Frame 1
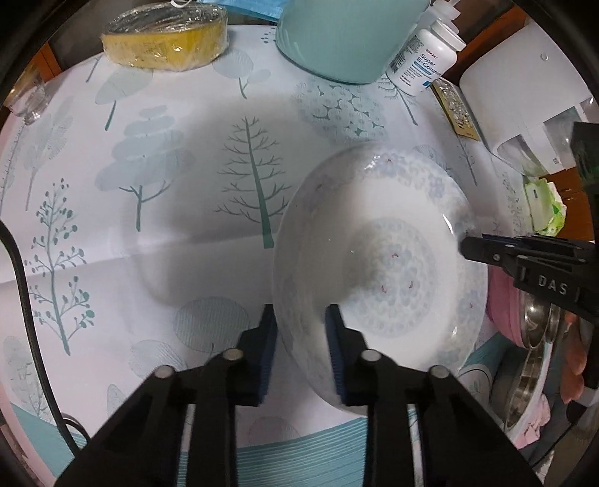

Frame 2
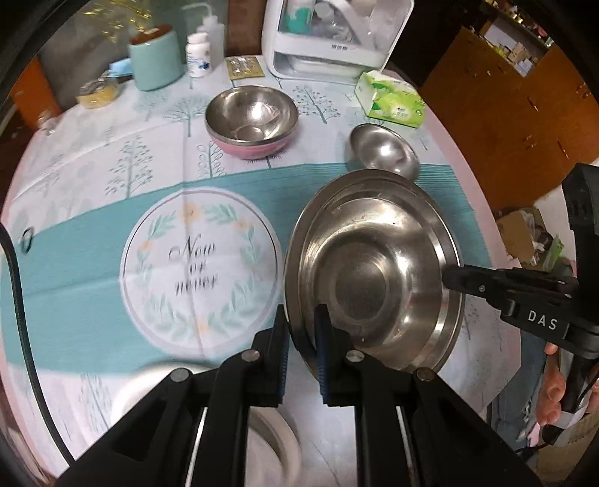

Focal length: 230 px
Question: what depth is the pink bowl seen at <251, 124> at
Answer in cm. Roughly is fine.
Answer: 28 cm

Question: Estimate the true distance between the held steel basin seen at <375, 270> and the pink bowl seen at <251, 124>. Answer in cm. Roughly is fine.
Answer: 25 cm

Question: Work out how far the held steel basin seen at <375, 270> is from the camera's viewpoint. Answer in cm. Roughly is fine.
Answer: 17 cm

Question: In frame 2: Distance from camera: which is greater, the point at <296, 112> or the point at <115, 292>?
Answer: the point at <296, 112>

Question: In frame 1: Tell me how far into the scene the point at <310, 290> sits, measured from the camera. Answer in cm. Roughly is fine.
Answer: 12 cm

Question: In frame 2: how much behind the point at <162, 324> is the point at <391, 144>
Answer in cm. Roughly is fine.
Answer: 8 cm

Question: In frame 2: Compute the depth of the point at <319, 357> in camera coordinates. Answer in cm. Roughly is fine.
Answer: 9 cm

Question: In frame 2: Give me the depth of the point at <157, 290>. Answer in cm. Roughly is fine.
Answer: 22 cm

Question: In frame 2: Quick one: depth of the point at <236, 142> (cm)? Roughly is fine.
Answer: 23 cm

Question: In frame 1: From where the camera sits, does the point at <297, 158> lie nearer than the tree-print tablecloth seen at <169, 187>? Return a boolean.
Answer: false

